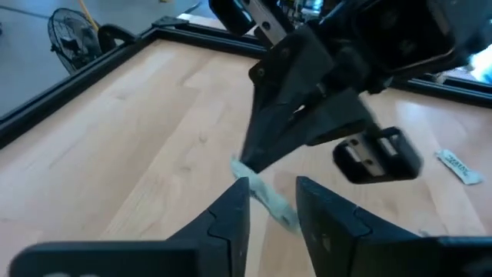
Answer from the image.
Input: The small pale Stevia packet located at (x=470, y=177): nearer than 60 cm to the end effector's fingertips?
Output: yes
